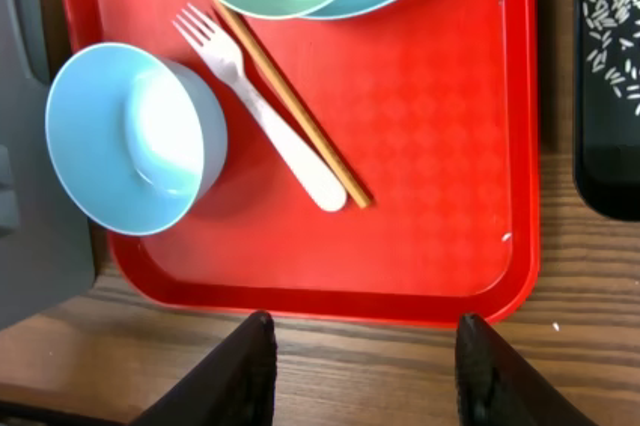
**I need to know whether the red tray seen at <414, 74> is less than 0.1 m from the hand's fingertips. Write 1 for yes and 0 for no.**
0

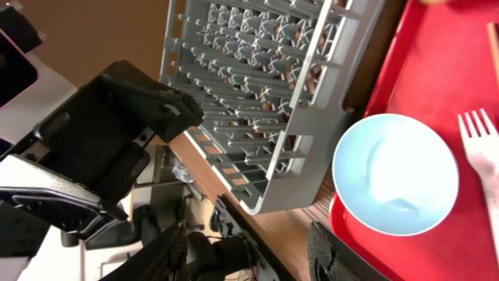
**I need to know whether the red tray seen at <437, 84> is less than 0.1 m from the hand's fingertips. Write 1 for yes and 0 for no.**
0

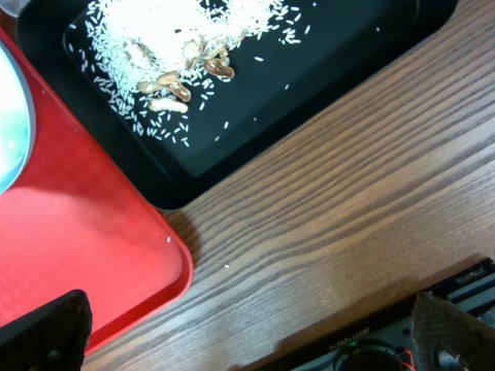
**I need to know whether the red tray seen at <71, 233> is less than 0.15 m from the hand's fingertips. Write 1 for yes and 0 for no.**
0

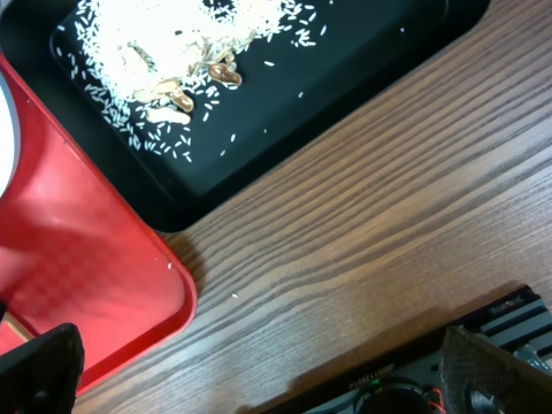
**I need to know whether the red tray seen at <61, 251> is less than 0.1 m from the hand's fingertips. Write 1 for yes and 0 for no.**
0

